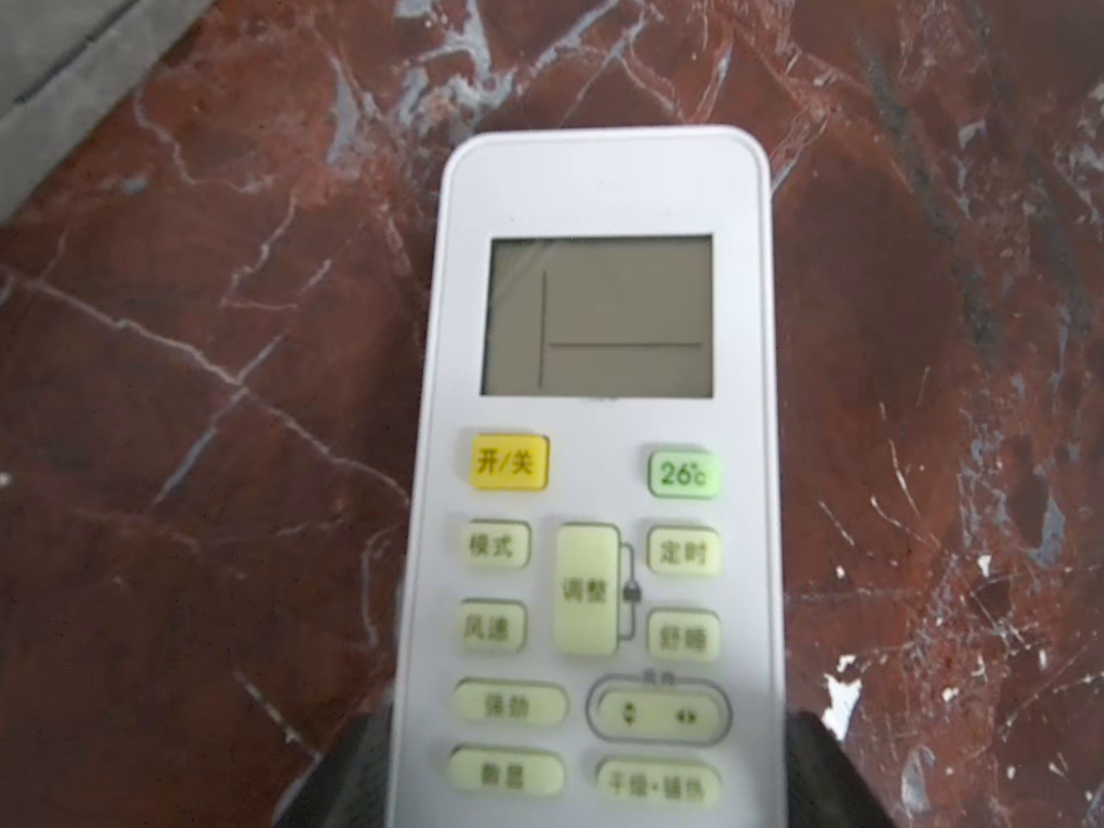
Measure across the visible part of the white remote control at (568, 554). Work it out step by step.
True size ≈ 5.2 cm
Edge pixels: (407, 554), (780, 554)
Size in pixels = 780 − 407 = 373 px
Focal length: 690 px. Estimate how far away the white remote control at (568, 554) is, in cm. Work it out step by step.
Distance from the camera = focal length × true size ÷ size in pixels = 690 × 5.2 ÷ 373 = 9.6 cm
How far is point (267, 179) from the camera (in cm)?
11.8
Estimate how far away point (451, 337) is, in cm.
10.4
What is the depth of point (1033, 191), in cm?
20.1
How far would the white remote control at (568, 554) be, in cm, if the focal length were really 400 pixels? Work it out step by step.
Distance from the camera = focal length × true size ÷ size in pixels = 400 × 5.2 ÷ 373 = 5.6 cm
